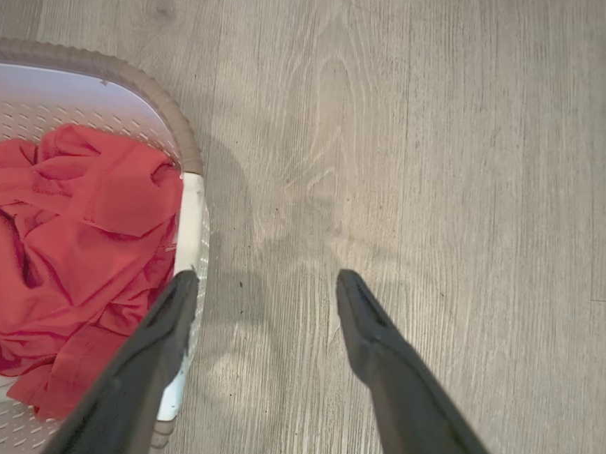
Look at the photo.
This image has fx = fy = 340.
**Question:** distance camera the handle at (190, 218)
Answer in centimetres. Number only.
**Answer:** 16.5

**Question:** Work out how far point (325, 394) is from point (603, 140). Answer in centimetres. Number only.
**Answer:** 38.6

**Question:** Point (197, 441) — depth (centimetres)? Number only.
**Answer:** 31.1

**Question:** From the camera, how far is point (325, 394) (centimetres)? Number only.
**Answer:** 33.1

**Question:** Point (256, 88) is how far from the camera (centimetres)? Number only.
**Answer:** 34.8

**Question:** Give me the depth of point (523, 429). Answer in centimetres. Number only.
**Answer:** 34.8

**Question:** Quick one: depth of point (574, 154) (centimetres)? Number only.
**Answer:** 37.6

